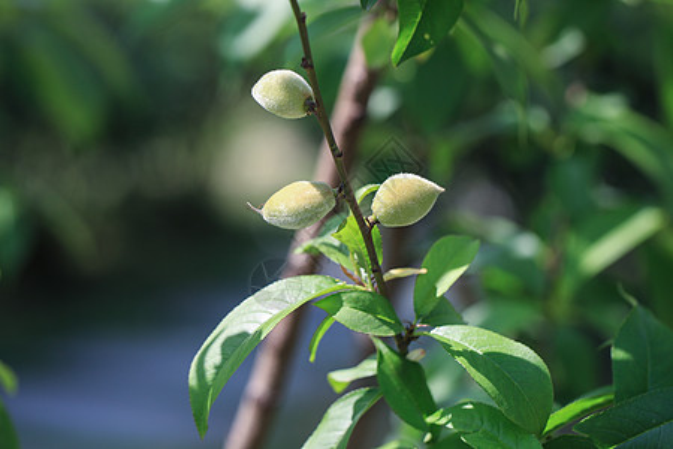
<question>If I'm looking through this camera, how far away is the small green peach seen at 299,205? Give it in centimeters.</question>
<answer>roughly 31.0 centimeters</answer>
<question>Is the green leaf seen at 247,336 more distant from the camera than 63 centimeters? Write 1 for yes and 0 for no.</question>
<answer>0</answer>
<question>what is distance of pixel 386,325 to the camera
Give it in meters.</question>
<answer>roughly 0.326 meters</answer>
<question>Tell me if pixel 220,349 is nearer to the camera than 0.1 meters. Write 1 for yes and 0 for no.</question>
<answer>0</answer>
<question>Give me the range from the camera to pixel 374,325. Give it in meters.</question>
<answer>roughly 0.325 meters</answer>
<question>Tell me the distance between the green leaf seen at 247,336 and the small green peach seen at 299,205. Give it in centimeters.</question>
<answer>roughly 4.3 centimeters</answer>
